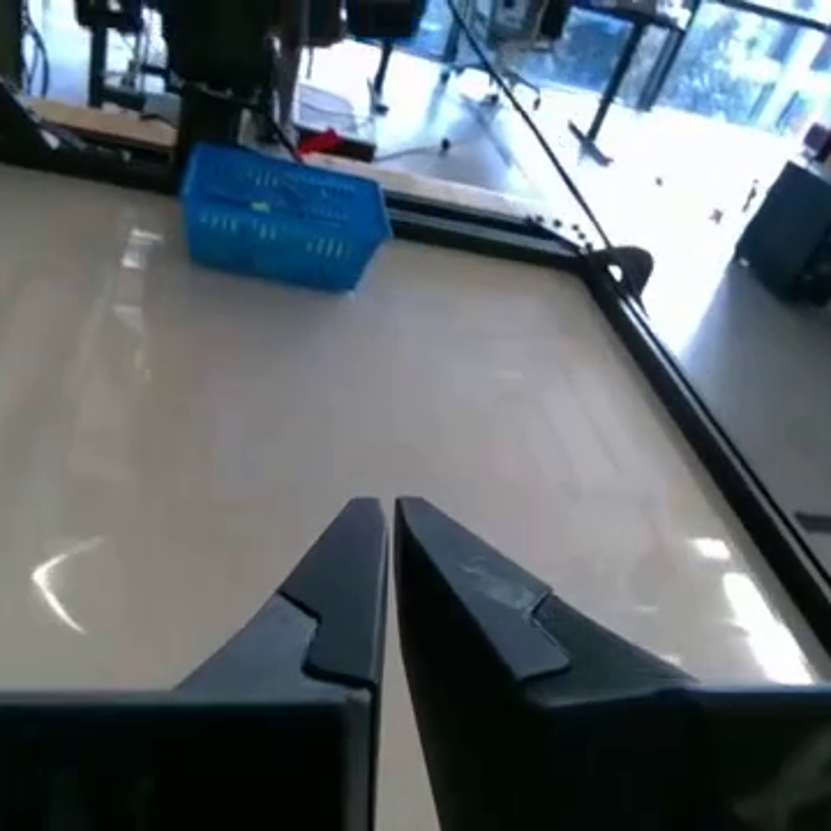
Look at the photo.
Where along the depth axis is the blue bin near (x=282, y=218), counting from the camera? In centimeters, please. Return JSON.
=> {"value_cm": 53.0}
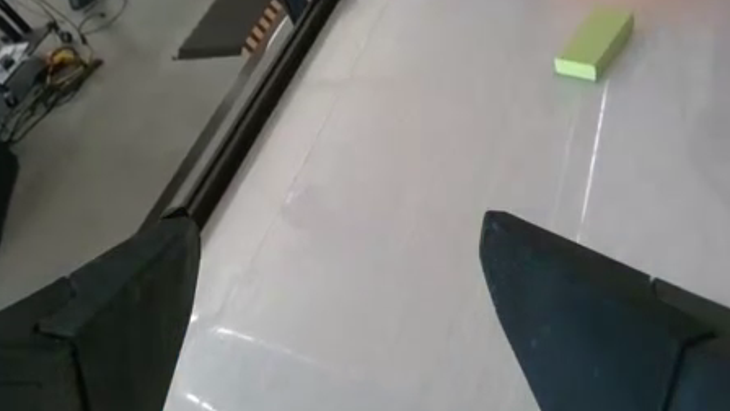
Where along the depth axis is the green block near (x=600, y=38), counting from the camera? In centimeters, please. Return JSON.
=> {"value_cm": 37.7}
